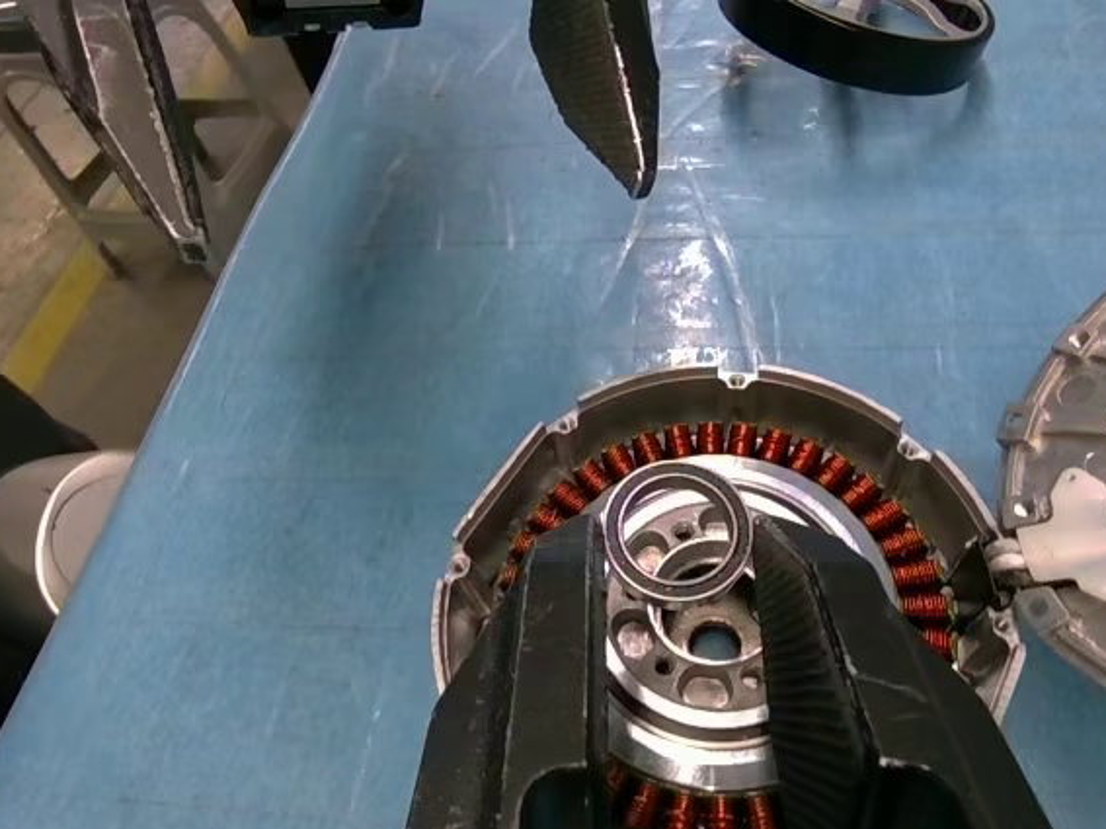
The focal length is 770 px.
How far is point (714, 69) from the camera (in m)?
0.267
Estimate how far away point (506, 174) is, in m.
0.250
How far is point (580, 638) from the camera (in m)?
0.072
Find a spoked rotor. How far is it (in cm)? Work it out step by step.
Location: (855, 30)
Edges: (759, 47), (984, 47)
Span in the image = 984 - 759 = 225 px
Physical span ≈ 6.6 cm
Depth = focal length · physical span / span in the image = 770 · 6.6 / 225 = 22.6 cm
